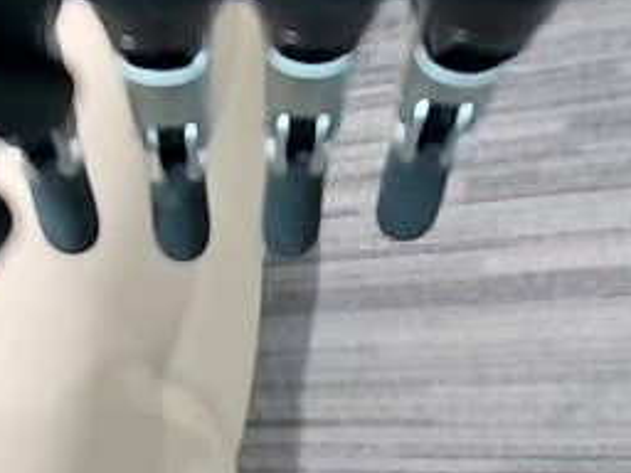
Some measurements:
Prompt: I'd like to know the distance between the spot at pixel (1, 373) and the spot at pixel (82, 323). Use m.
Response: I get 0.06 m.

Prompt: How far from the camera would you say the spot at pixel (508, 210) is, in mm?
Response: Around 773 mm.

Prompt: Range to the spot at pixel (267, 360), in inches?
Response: I'd say 29 in.

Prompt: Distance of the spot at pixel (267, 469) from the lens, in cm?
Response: Around 68 cm.

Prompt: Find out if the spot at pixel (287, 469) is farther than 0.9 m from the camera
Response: no

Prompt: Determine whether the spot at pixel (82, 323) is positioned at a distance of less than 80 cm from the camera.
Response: yes

